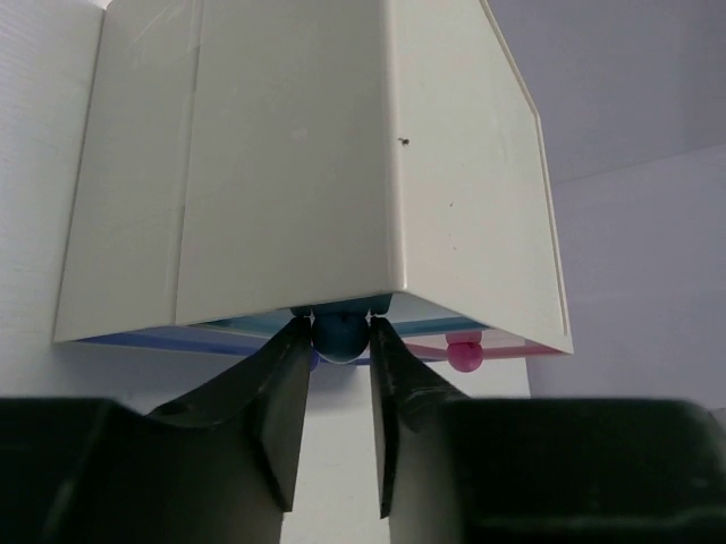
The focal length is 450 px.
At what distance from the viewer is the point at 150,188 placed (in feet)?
0.531

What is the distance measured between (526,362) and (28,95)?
88.2 cm

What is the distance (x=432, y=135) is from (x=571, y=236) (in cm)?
86.1

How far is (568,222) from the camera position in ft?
2.931

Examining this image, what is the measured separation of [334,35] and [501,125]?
0.122 meters

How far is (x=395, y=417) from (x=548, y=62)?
63.6 cm

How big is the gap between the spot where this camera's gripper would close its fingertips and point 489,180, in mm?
86

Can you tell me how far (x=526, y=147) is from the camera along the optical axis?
269 millimetres

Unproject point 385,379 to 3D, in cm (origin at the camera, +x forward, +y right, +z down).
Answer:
(9.1, 0.6, 2.1)

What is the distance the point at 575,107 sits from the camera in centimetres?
65.8

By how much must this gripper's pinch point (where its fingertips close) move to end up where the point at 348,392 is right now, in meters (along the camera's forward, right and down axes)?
(0.199, 0.001, 0.074)

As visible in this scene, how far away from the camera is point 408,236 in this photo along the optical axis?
0.343 ft

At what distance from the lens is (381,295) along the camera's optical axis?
108mm

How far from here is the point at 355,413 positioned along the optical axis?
352 millimetres

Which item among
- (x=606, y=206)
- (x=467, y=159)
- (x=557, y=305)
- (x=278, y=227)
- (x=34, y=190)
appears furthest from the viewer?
(x=606, y=206)

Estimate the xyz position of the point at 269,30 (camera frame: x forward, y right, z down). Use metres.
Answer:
(0.137, -0.026, -0.077)

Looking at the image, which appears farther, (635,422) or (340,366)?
(340,366)

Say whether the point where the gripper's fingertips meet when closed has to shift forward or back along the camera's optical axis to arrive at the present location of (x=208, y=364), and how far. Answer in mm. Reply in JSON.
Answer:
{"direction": "forward", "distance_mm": 93}

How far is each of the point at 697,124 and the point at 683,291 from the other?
27.8 cm

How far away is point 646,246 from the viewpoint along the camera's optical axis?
31.86 inches

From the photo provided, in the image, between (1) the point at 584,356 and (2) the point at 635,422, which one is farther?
(1) the point at 584,356

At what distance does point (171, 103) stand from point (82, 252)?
74mm

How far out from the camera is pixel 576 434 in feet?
0.105

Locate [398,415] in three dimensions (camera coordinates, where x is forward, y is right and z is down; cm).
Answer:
(6.9, 0.7, 2.2)

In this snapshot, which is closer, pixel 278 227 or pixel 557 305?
pixel 278 227

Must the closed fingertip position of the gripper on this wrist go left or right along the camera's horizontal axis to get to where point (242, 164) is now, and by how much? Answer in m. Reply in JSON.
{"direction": "left", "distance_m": 0.028}

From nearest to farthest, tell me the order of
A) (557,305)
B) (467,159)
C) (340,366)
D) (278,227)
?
(278,227) → (467,159) → (557,305) → (340,366)
